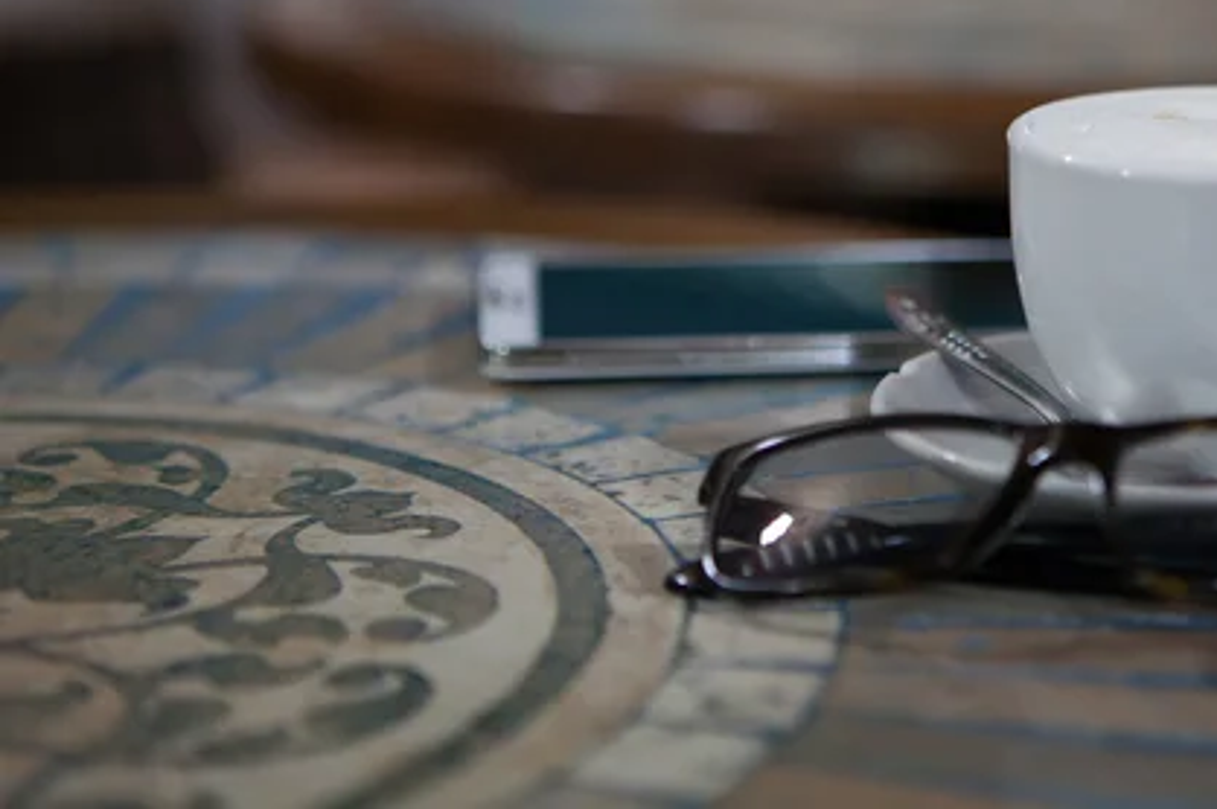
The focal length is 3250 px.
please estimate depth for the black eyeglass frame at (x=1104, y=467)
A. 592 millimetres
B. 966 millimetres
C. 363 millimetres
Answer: A. 592 millimetres
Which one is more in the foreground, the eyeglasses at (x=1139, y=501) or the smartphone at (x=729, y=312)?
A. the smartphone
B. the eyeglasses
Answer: B. the eyeglasses
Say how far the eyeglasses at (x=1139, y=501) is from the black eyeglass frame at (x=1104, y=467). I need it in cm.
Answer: 1.2 centimetres.
